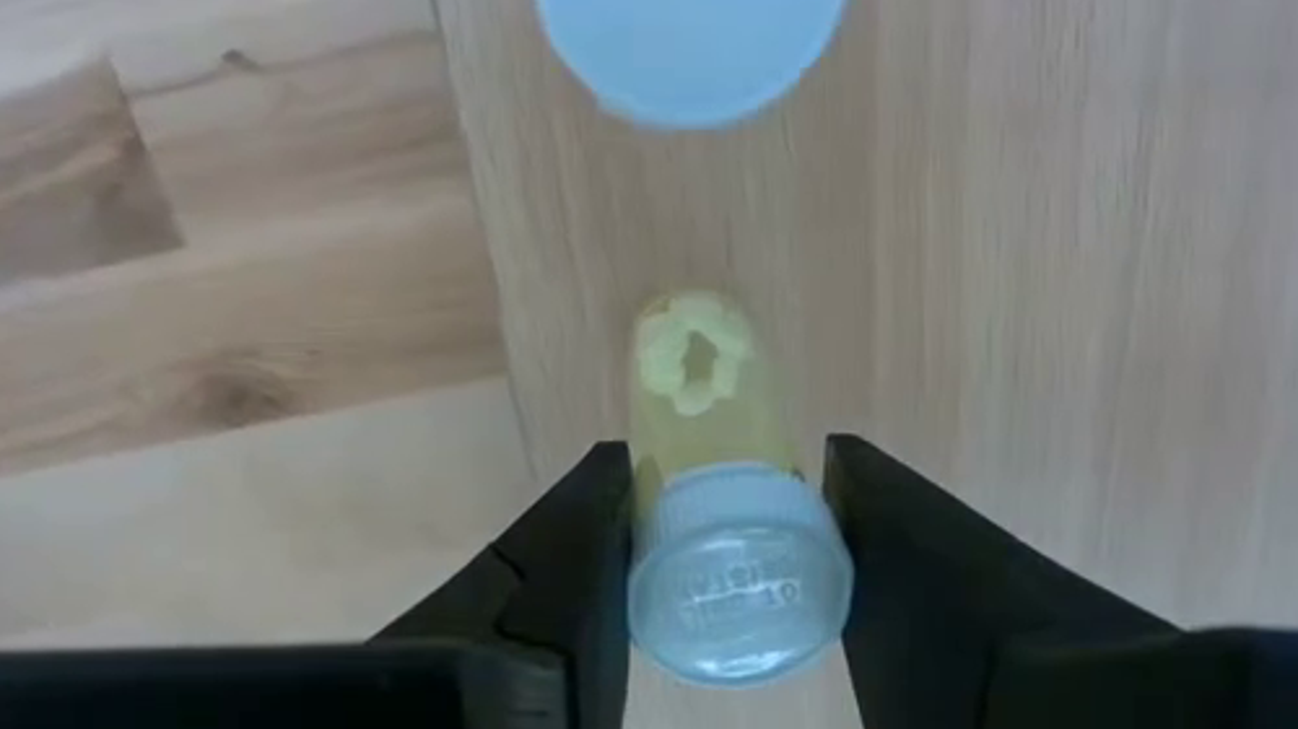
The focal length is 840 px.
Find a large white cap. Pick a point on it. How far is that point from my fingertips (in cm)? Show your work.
Where the fingertips would meet: pixel (719, 482), depth ≈ 11.0 cm
Large white cap: pixel (741, 585), depth ≈ 8.3 cm
Ahead = object depth − fingertip depth = 8.3 − 11.0 = -2.7 cm
Right of the fingertips ≈ 0.0 cm
Down from the fingertips ≈ 0.6 cm
Total distance = √(ahead² + right² + down²) = √((-2.7)² + 0.0² + 0.6²) = 2.8 cm
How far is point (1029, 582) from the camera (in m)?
0.067
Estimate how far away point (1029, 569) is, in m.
0.070
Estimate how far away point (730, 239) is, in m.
0.138
